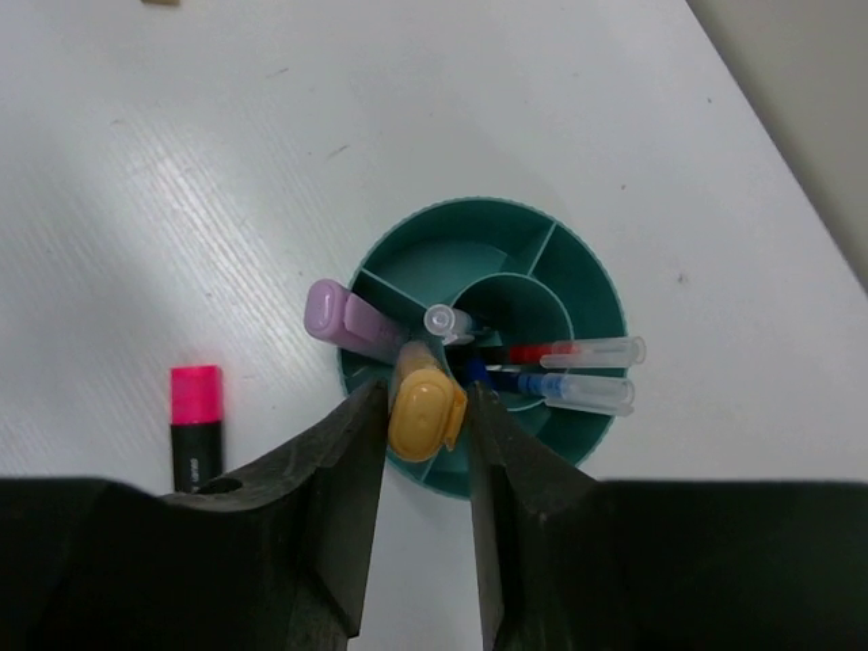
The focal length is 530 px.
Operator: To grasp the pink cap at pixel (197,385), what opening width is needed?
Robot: Approx. 27 millimeters.
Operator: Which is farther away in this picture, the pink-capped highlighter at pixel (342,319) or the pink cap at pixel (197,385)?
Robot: The pink cap.
